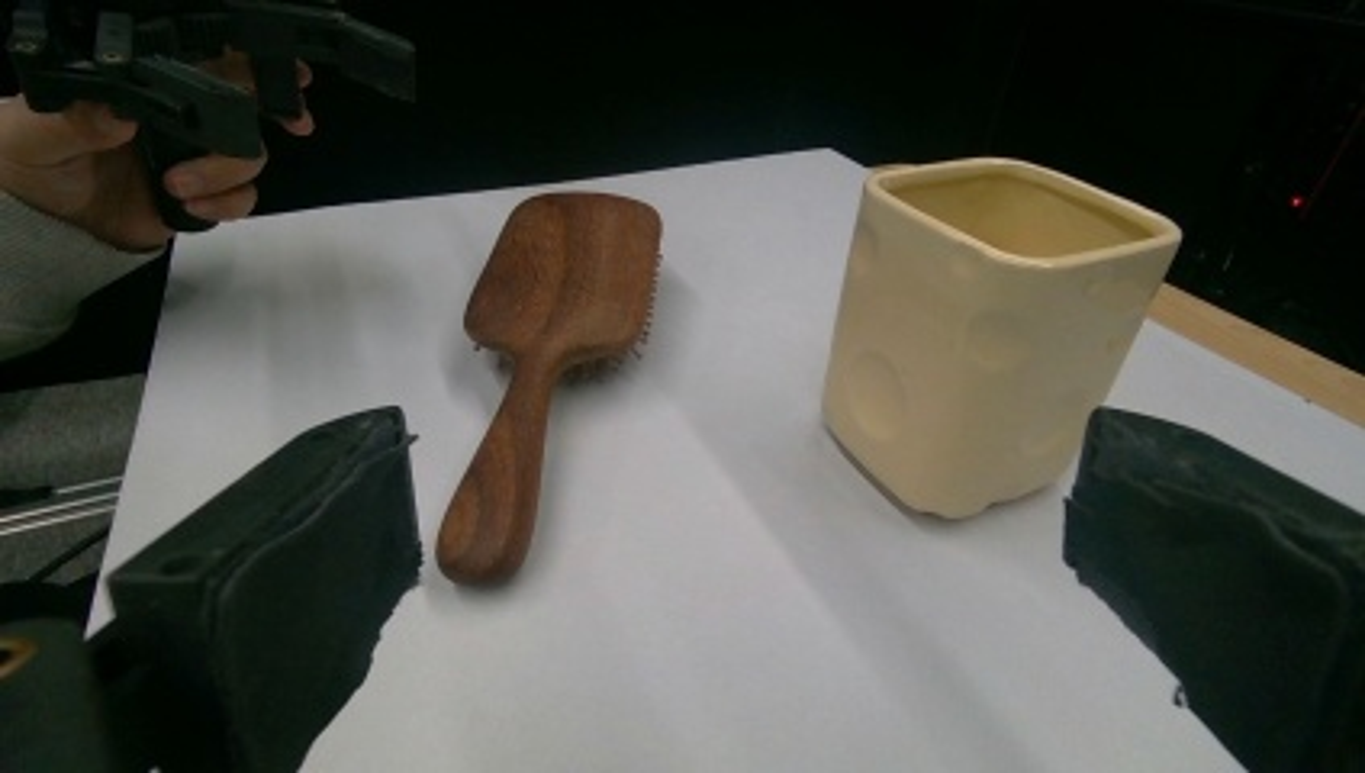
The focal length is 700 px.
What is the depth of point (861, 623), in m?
0.227
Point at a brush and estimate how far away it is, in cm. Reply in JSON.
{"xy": [555, 304], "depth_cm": 30.6}
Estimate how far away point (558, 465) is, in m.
0.283
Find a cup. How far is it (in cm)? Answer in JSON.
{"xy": [983, 339], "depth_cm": 21.2}
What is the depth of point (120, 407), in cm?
128.3
